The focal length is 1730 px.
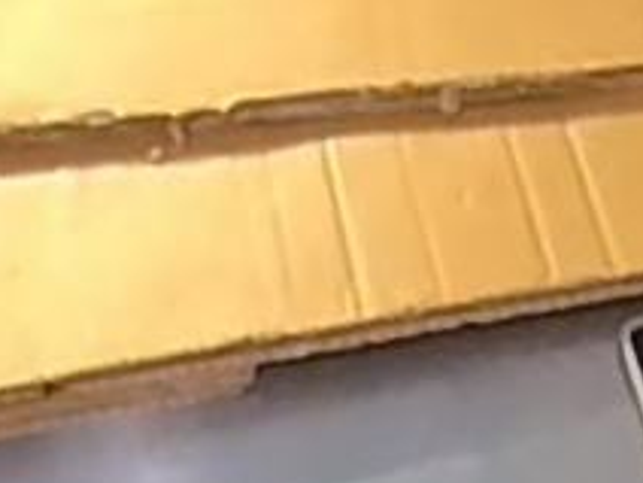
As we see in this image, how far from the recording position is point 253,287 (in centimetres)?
66.5

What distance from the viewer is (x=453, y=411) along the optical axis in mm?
659

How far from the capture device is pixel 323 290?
0.662 m

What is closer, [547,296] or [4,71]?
[547,296]

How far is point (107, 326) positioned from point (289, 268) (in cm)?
7.3

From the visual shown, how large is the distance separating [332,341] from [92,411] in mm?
97

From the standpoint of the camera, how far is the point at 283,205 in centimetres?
69.2

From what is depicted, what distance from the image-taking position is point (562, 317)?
67.2 centimetres

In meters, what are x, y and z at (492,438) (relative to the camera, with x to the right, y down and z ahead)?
(0.065, 0.075, 0.650)

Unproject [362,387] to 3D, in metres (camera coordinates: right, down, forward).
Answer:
(0.016, 0.057, 0.670)

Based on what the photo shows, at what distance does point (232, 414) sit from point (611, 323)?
5.95 inches

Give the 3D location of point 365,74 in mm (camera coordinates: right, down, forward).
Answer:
(18, -69, 717)

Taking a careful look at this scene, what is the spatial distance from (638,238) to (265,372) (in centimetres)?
15.4

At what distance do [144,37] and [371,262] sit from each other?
14.4 cm

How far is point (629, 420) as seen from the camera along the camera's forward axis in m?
0.643

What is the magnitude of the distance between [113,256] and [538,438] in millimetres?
180

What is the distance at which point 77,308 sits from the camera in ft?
2.183

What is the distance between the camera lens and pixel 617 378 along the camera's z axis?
0.654 meters

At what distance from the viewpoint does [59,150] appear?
717mm
